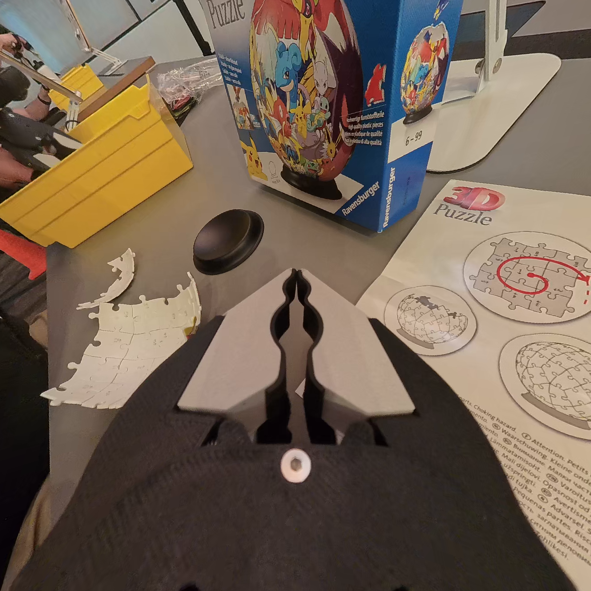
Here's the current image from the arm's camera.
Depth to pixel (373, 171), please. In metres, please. Somewhere near 0.162 m.
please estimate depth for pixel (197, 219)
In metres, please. Pixel (197, 219) sits about 0.332 m away.
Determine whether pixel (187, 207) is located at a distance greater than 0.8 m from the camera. No.
